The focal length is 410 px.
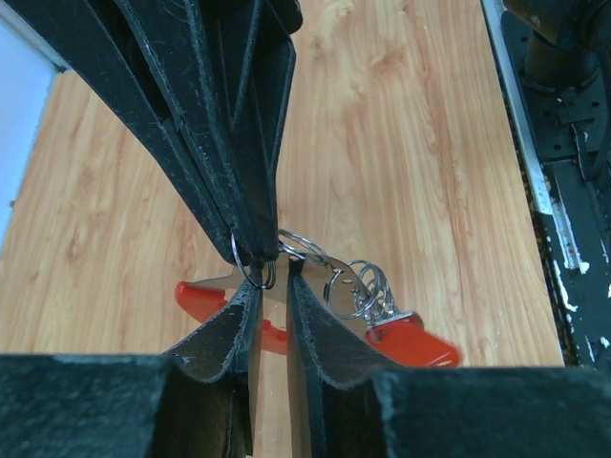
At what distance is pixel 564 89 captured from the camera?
42.0cm

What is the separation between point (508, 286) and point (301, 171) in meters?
0.248

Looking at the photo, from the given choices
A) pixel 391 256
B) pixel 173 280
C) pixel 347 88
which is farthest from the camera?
pixel 347 88

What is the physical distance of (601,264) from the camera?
361 millimetres

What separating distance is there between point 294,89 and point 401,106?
0.144 m

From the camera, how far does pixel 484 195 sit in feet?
1.357

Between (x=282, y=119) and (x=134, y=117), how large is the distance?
0.167ft

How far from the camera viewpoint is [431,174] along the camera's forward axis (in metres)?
0.439

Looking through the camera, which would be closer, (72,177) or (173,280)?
(173,280)

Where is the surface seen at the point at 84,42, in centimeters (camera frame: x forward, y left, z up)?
(9.6, 5.3, 4.5)

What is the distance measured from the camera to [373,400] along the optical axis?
36mm

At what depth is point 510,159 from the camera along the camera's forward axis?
0.421 meters

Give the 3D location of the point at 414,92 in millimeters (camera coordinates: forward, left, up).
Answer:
(486, -125, 158)

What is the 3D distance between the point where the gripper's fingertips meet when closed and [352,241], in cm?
29.2

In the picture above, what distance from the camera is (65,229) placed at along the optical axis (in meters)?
0.570

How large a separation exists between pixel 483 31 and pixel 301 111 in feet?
0.751

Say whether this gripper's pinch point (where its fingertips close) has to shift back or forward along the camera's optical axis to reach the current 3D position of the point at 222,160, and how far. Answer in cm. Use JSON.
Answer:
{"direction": "back", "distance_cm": 4.3}

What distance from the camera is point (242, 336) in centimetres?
8.8

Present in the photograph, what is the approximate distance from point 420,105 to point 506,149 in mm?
106

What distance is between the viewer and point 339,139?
491 millimetres

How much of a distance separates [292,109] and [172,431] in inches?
20.72

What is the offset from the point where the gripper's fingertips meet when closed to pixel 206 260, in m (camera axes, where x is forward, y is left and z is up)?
(0.330, 0.105, -0.018)

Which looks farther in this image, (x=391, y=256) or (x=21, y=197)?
(x=21, y=197)

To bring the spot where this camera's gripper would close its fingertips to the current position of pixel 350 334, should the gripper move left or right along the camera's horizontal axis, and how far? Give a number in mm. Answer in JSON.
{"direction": "right", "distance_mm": 21}

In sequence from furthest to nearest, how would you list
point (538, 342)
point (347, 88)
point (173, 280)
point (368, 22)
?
point (368, 22) → point (347, 88) → point (173, 280) → point (538, 342)

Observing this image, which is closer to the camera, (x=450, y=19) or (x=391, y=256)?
(x=391, y=256)

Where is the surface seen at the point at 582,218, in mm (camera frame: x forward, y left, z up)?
(380, -246, 10)
